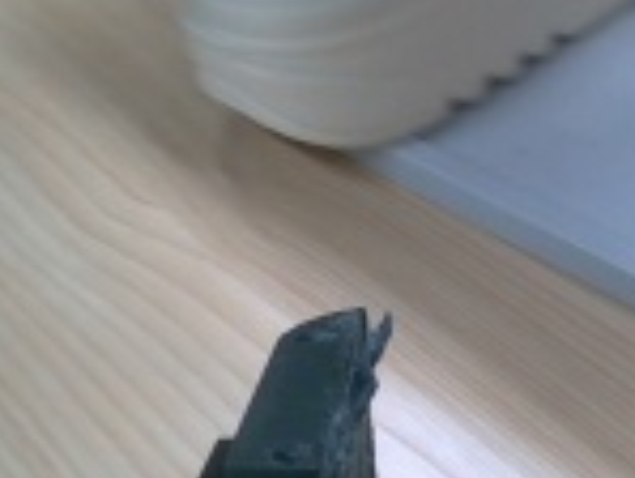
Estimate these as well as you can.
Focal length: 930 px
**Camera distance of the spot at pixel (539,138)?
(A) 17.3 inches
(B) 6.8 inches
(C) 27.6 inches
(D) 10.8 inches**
(D) 10.8 inches

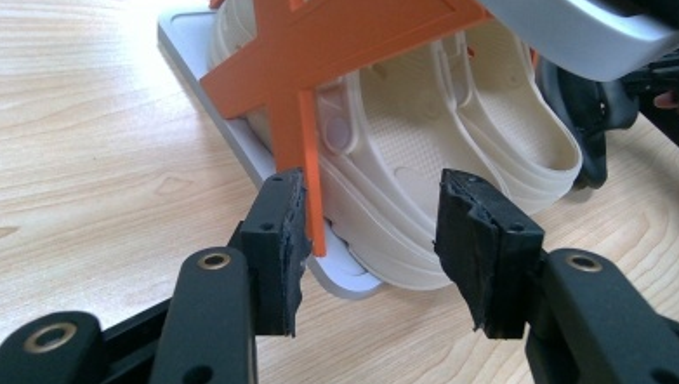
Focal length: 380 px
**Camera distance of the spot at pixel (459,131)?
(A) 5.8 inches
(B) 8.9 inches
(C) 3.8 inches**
(B) 8.9 inches

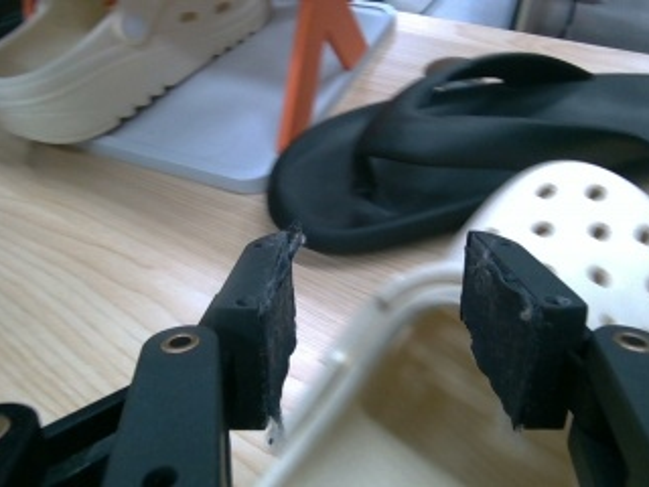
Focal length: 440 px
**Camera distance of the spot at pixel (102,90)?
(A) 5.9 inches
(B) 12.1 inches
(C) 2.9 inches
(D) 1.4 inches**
(B) 12.1 inches

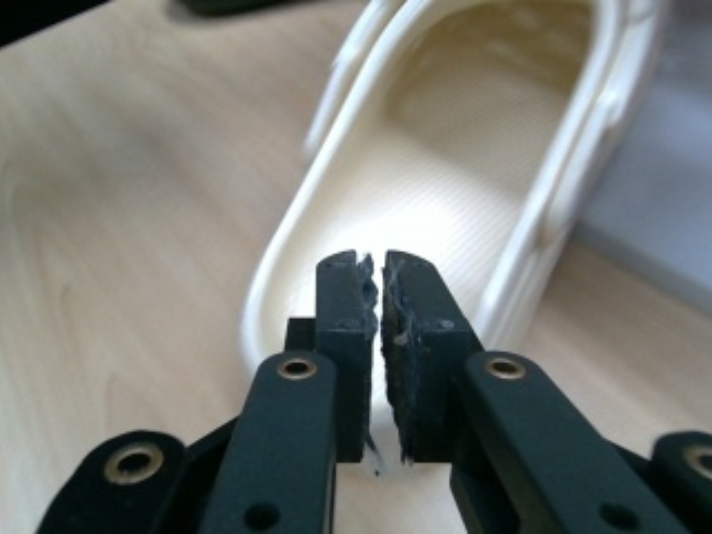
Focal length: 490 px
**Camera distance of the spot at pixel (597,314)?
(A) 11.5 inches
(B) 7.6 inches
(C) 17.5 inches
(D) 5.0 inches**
(B) 7.6 inches

